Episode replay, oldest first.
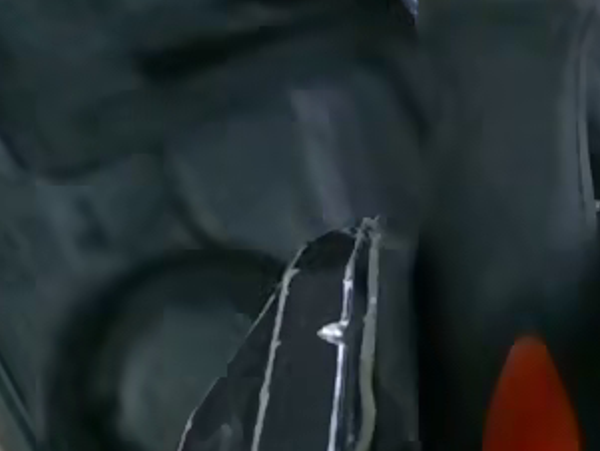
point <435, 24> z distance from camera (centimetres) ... 9
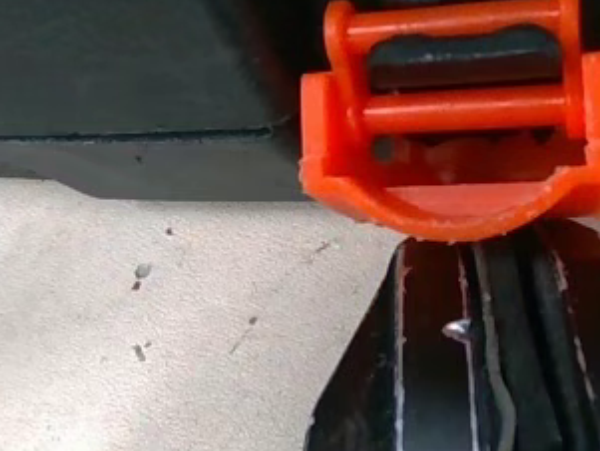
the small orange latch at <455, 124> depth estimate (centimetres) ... 7
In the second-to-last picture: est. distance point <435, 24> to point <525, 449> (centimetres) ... 5
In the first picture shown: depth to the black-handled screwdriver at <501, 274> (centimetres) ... 8
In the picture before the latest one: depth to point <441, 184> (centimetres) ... 8
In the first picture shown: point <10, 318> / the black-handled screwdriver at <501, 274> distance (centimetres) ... 11
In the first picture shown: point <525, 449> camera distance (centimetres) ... 7
